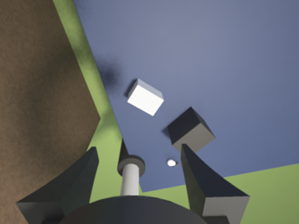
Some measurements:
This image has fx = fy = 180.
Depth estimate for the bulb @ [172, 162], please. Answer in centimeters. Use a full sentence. The z-distance from the camera to the bulb @ [172, 162] is 56.3 cm.
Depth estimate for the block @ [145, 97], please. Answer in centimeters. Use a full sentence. The z-distance from the camera to the block @ [145, 97] is 42.3 cm.
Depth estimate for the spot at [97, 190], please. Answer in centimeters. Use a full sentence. The z-distance from the camera to the spot at [97, 190] is 166.9 cm.
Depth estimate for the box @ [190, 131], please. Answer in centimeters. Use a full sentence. The z-distance from the camera to the box @ [190, 131] is 42.4 cm.
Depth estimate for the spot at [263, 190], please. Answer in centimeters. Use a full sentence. The z-distance from the camera to the spot at [263, 190] is 175.2 cm.
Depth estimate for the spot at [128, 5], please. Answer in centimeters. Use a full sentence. The z-distance from the camera to the spot at [128, 5] is 39.6 cm.
